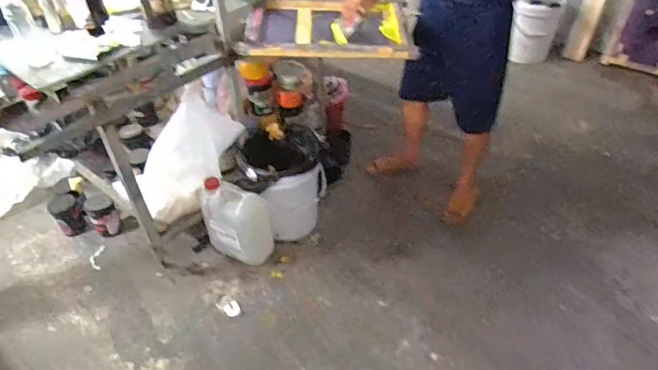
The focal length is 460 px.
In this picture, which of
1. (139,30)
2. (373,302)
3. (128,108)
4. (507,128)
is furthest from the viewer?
(507,128)

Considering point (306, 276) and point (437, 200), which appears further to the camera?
point (437, 200)

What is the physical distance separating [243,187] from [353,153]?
1.892ft

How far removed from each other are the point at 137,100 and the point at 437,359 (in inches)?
60.77

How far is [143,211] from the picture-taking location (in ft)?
4.851

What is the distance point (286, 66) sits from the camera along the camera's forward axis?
5.669 feet

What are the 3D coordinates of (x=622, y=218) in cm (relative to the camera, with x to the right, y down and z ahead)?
(118.0, 13.7, 187.5)

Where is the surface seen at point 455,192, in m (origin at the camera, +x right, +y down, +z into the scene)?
(0.491, 0.031, 1.806)

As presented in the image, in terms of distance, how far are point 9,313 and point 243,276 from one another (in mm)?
772

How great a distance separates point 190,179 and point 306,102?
567 millimetres

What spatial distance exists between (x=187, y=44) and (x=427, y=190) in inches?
48.52

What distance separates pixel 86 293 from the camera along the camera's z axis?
1.550 metres

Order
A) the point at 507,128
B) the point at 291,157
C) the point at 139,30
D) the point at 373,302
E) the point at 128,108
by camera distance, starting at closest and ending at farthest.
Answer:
1. the point at 139,30
2. the point at 373,302
3. the point at 291,157
4. the point at 128,108
5. the point at 507,128

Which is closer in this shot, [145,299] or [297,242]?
[145,299]

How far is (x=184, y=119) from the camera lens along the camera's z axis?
1.466 m

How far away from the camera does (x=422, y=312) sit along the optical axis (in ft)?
4.777

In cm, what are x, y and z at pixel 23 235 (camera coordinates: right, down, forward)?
(-114.9, 18.9, 170.5)

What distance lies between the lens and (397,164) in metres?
1.946

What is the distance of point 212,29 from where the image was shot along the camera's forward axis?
1435 millimetres

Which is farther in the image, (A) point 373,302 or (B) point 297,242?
(B) point 297,242

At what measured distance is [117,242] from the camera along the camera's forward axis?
1707 millimetres

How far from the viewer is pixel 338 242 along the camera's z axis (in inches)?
71.79

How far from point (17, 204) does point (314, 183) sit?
1200 millimetres
